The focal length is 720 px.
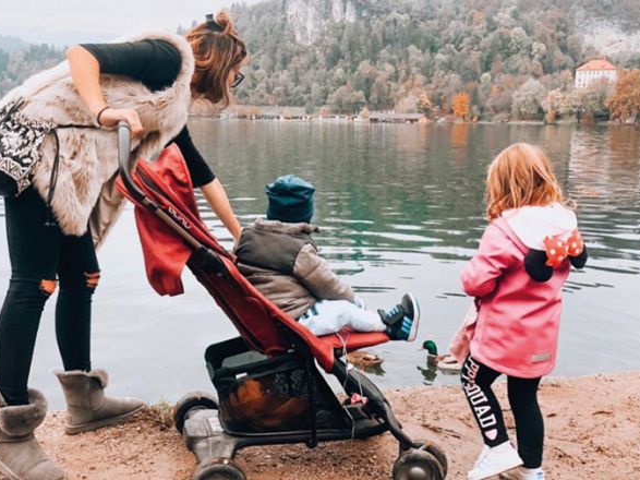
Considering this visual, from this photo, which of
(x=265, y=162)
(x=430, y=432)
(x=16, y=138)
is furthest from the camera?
(x=265, y=162)

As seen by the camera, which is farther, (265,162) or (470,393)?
(265,162)

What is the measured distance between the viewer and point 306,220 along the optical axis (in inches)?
120

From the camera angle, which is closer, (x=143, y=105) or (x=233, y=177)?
(x=143, y=105)

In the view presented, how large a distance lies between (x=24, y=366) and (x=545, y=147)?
4613cm

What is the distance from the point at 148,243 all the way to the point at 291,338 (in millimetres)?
691

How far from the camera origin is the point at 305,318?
118 inches

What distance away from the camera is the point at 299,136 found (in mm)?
65681

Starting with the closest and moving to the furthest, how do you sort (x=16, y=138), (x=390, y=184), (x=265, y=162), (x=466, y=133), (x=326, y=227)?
(x=16, y=138) → (x=326, y=227) → (x=390, y=184) → (x=265, y=162) → (x=466, y=133)

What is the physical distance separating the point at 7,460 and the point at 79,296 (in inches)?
28.6

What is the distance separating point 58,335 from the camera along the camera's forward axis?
320cm

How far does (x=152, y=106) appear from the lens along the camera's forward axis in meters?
2.91

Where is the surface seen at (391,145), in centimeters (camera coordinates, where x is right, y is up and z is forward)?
(527, 691, 5261)

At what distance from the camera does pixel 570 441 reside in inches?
140

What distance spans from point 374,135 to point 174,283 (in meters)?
69.0

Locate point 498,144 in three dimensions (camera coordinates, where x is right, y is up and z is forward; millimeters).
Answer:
(13170, 7027, 52926)

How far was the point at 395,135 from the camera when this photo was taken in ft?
233

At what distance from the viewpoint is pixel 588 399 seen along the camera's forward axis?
4139mm

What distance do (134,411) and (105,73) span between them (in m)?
1.68

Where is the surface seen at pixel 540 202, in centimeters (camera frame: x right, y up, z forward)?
(92, 16, 301)

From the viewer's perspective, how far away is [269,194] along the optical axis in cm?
299

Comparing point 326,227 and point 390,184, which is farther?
point 390,184

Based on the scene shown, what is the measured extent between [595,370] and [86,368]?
4.79 metres
